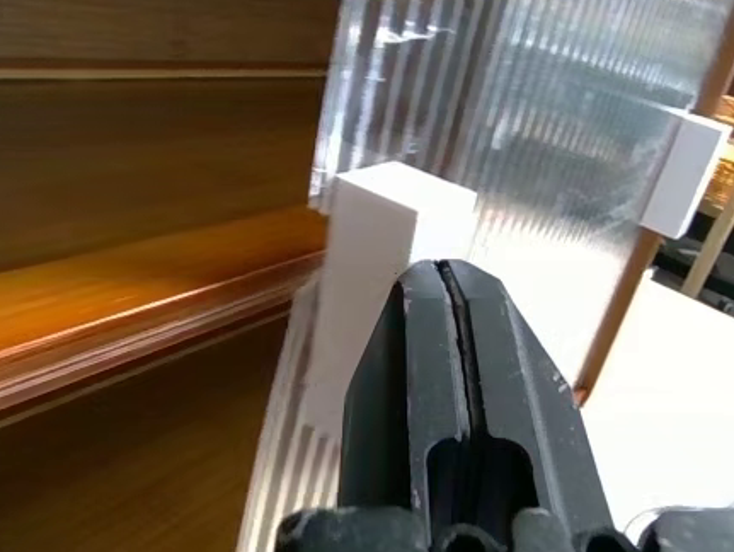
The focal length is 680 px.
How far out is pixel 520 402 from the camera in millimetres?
72

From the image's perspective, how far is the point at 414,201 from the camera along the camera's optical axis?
0.107m

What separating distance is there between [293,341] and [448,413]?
68 mm

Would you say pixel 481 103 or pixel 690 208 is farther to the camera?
pixel 690 208

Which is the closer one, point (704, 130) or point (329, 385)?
point (329, 385)

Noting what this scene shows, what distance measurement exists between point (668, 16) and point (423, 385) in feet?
0.639

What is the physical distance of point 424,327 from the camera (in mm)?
81

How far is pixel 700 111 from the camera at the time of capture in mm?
306

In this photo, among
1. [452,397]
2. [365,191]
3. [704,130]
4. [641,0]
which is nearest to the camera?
[452,397]

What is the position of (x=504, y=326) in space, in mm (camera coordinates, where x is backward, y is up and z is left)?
(-83, -6, -17)

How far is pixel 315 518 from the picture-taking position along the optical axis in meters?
0.061

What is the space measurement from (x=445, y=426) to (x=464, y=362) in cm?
1.1

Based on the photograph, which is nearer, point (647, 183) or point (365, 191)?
point (365, 191)

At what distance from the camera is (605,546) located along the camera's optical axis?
0.061 meters

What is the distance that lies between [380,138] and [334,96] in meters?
0.011

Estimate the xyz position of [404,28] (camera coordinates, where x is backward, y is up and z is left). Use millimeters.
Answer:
(-119, 46, -7)

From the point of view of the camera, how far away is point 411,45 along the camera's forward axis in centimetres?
12.0

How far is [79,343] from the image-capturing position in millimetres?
182

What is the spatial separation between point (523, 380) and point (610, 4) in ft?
0.465

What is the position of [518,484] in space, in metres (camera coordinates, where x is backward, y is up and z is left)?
(-0.067, -0.021, -0.015)

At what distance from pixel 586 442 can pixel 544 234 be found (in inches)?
5.96

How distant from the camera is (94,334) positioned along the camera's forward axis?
0.575 ft

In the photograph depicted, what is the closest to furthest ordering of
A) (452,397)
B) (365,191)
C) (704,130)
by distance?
(452,397)
(365,191)
(704,130)
